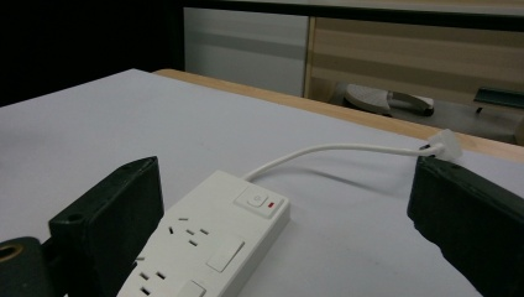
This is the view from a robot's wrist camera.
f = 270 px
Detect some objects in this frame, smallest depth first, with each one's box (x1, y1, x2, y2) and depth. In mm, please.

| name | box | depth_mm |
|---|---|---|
| white power strip | [119, 172, 289, 297] | 203 |
| white power plug | [428, 129, 462, 161] | 310 |

